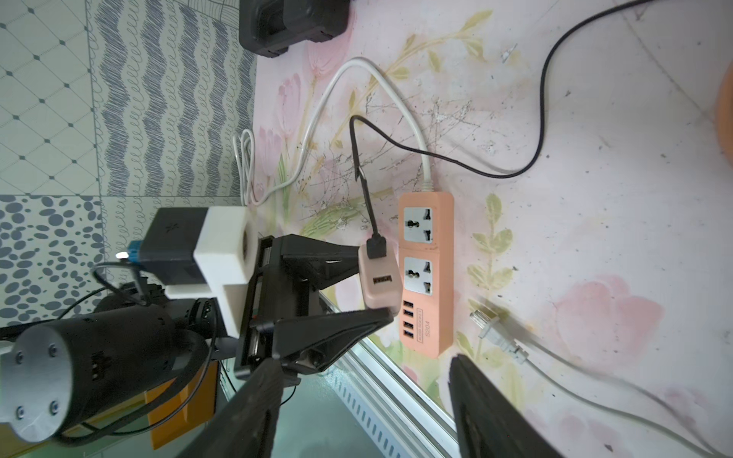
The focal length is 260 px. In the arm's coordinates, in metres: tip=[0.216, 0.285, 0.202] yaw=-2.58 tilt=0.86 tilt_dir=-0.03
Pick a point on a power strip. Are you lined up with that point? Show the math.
Power strip: pixel (426, 277)
Where the gripper would land if lowered straight down: (511, 279)
Error right in the picture ≈ -0.069 m
Error up in the picture ≈ -0.004 m
Picture right, in the arm's axes = (cos(yaw), sin(yaw)) = (cos(-2.58), sin(-2.58)) = (-0.846, -0.533)
Picture up, in the arm's axes = (-sin(yaw), cos(yaw)) = (0.533, -0.846)
Move = error right × picture right + error up × picture up = -0.069 × (-0.846, -0.533) + (-0.004) × (0.533, -0.846) = (0.056, 0.040) m
New position = tip + move = (0.216, 0.285) + (0.056, 0.040) = (0.272, 0.325) m
Length of the move = √(0.056² + 0.040²) = 0.069 m
Lined up (within 0.02 m)? 0.069 ≥ 0.02, so no
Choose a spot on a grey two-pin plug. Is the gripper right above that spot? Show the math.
Grey two-pin plug: pixel (491, 331)
Where the gripper would land if lowered straight down: (511, 279)
Error right in the picture ≈ -0.009 m
Error up in the picture ≈ -0.040 m
Picture right, in the arm's axes = (cos(yaw), sin(yaw)) = (cos(-2.58), sin(-2.58)) = (-0.846, -0.533)
Picture up, in the arm's axes = (-sin(yaw), cos(yaw)) = (0.533, -0.846)
Move = error right × picture right + error up × picture up = -0.009 × (-0.846, -0.533) + (-0.040) × (0.533, -0.846) = (-0.014, 0.039) m
New position = tip + move = (0.216, 0.285) + (-0.014, 0.039) = (0.202, 0.324) m
Length of the move = √((-0.014)² + 0.039²) = 0.041 m
Lined up (within 0.02 m)? 0.041 ≥ 0.02, so no
